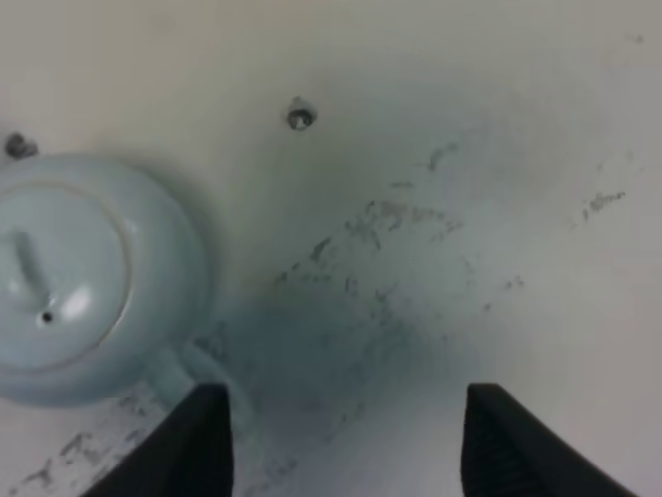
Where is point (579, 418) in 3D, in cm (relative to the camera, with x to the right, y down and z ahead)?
(8.9, 6.0, 23.1)

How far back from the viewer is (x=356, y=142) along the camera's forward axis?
236 mm

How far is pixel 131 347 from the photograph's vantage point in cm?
16.9

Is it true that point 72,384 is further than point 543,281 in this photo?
No

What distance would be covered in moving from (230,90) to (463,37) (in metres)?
0.090

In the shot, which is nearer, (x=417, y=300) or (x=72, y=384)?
(x=72, y=384)

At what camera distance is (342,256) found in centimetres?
23.3

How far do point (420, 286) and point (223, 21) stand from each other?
0.124m

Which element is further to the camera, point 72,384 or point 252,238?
point 252,238

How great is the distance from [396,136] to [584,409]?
0.122m

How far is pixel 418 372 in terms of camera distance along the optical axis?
23.1cm

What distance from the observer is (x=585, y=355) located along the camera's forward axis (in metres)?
0.232

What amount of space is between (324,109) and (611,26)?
113 millimetres

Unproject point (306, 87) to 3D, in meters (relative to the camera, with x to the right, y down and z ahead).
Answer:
(-0.011, -0.062, 0.237)

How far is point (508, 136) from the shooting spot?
0.237m

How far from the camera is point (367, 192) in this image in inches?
9.25

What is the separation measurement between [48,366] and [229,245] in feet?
0.278

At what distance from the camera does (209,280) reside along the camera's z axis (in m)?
0.232

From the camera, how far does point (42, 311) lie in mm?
157

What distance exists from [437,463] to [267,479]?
0.202ft

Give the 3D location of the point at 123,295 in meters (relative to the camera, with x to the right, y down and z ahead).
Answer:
(-0.053, 0.011, 0.159)
